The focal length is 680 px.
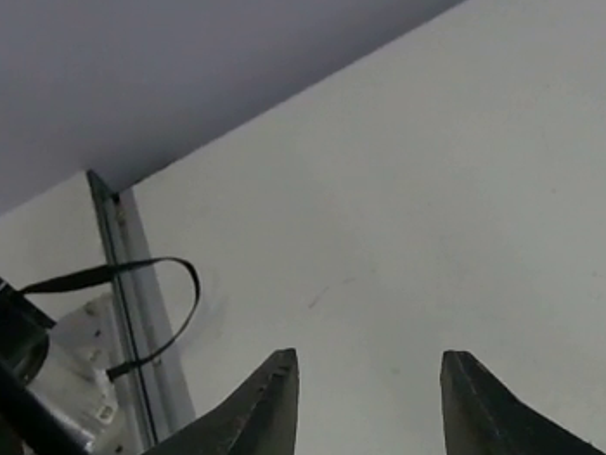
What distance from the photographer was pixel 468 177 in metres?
0.556

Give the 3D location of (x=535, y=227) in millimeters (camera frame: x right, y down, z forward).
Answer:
(175, 0, 498)

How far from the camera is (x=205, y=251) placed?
0.620 m

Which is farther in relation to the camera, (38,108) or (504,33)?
(38,108)

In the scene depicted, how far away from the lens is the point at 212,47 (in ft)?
2.336

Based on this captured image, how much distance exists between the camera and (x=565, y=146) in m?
0.538

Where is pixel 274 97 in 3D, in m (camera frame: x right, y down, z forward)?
(-0.030, -0.144, 0.770)

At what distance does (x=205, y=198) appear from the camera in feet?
2.190

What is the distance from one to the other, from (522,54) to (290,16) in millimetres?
241

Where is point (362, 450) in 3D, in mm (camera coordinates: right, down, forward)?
(39, 147, 440)

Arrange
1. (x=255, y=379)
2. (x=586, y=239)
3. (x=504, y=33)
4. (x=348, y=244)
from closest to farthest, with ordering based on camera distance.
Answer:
(x=255, y=379), (x=586, y=239), (x=348, y=244), (x=504, y=33)

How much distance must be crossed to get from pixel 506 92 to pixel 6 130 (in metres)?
0.484

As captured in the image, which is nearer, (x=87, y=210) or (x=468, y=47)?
(x=468, y=47)

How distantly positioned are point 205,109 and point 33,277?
0.244 meters

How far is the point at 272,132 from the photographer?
0.693m

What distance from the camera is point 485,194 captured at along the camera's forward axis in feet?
1.765

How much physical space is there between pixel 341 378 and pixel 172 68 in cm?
38.9

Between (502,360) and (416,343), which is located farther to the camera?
(416,343)

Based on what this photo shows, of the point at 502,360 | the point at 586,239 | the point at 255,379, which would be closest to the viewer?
the point at 255,379

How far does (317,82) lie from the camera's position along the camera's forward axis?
773mm

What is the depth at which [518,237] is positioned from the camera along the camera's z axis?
499 millimetres

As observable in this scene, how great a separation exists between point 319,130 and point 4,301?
33.3 cm

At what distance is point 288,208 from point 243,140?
122 millimetres
